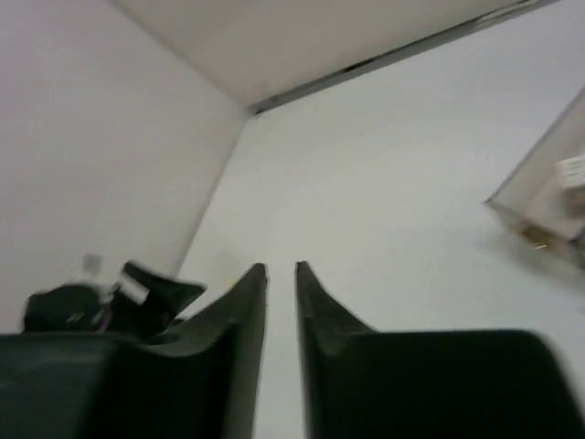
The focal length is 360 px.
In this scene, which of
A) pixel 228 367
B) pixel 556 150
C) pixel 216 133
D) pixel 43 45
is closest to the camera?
pixel 228 367

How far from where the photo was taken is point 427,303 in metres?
0.393

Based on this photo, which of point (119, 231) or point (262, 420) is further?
point (119, 231)

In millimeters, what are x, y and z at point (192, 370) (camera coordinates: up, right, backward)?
(-18, -13, -45)

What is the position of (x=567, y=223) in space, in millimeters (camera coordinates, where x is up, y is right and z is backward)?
(-1, 254, -333)

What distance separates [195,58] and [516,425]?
37.98 inches

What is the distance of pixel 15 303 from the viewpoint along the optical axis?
666mm

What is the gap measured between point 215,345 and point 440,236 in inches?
15.67

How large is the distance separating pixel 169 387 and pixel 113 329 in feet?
1.470

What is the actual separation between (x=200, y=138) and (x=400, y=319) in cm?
69.0

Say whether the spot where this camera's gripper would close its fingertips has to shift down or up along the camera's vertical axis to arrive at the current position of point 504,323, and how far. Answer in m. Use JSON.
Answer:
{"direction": "down", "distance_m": 0.074}

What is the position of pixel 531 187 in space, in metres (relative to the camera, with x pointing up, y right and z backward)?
(0.035, 0.232, -0.349)

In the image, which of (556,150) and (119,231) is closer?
(556,150)

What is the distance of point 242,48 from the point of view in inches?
30.77

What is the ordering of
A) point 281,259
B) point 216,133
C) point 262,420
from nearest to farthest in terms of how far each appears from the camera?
point 262,420 → point 281,259 → point 216,133

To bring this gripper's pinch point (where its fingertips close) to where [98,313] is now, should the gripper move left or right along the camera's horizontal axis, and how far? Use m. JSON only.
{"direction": "left", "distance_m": 0.205}

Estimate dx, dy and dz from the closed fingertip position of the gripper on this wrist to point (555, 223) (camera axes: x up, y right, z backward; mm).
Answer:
(18, 253, -191)

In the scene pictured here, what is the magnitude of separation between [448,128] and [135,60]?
2.242 ft

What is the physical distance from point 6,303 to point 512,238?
816mm

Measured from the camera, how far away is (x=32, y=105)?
2.218ft

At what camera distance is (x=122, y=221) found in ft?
2.584

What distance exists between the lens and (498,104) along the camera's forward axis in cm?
44.5

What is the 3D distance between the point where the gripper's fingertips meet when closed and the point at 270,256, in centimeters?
48.1

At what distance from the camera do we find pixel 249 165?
2.755 feet

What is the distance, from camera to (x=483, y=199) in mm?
402

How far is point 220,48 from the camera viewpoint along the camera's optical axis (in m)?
0.806

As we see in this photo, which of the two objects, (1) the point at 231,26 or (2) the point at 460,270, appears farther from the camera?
(1) the point at 231,26
